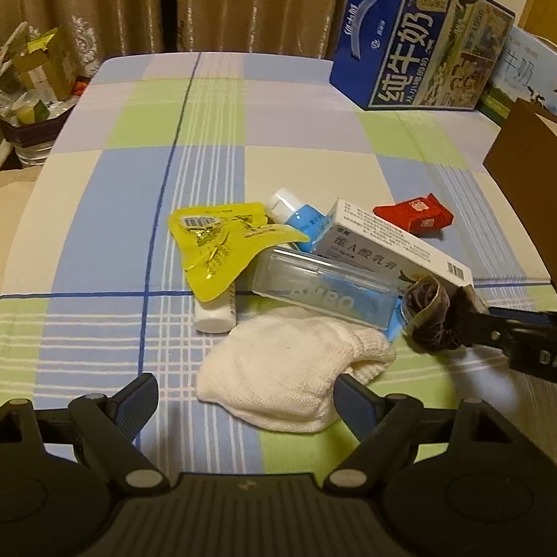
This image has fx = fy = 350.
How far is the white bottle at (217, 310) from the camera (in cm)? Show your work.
Real size ≈ 2.6 cm
Edge pixels: (193, 312), (236, 309)
Size in the image = sqrt((236 - 193)^2 + (312 - 309)^2) = 43 px
Distance from the camera = focal length * real size / size in the image = 350 * 2.6 / 43 = 21.2 cm
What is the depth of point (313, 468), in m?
0.186
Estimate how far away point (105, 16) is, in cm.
93.5
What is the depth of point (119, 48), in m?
1.053
